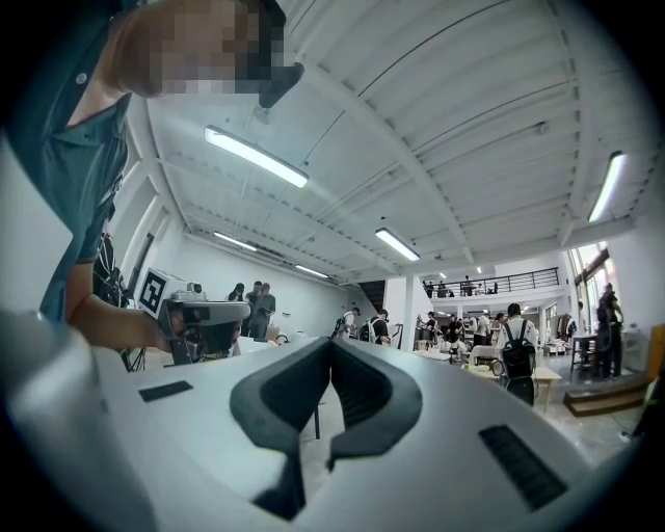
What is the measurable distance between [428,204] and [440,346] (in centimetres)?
292.4

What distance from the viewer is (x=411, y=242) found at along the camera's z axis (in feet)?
9.233

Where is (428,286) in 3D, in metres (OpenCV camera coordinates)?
(3.716, 0.906, 5.529)

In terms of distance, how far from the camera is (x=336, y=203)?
2.187m

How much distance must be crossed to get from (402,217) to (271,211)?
2.040m

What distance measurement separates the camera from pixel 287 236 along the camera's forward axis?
3.526 m

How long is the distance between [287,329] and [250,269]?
2227 mm

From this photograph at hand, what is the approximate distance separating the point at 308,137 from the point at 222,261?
4.211 metres

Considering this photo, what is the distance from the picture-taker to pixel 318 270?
482.4 cm

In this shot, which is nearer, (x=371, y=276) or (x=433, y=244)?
(x=433, y=244)

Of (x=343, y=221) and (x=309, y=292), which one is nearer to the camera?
(x=343, y=221)

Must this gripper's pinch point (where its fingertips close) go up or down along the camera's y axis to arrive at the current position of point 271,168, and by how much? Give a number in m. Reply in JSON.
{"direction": "up", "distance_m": 0.996}

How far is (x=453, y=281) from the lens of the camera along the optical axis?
5275 millimetres

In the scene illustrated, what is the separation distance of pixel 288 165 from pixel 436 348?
4.087m

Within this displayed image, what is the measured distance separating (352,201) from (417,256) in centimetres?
150.6

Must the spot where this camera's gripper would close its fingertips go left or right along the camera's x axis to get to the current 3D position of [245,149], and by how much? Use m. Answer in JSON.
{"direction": "left", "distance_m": 0.804}

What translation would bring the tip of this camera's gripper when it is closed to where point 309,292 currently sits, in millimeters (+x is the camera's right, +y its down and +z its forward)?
(-788, 931, 5036)

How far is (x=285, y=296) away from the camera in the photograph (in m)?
4.818

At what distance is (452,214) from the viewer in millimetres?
1746

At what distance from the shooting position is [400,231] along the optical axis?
2.544 m

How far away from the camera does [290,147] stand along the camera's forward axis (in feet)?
4.638

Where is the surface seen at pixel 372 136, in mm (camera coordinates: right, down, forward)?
(360, -1154, 1185)

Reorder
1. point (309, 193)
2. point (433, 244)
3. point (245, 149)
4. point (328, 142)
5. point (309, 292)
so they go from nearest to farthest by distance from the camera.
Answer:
point (245, 149)
point (328, 142)
point (309, 193)
point (433, 244)
point (309, 292)

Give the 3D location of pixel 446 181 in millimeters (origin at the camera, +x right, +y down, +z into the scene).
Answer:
(1259, -909, 1408)

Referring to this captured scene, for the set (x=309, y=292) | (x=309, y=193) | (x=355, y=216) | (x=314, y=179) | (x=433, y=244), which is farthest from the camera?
(x=309, y=292)

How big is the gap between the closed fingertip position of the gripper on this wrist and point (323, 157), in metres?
1.829
